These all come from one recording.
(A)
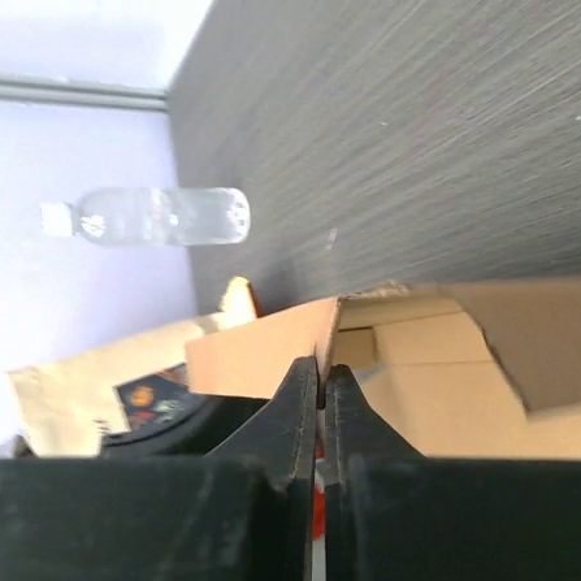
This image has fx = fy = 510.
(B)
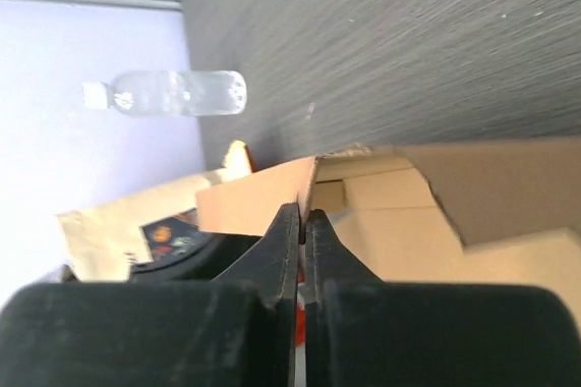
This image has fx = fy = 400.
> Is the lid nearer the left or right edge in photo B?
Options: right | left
left
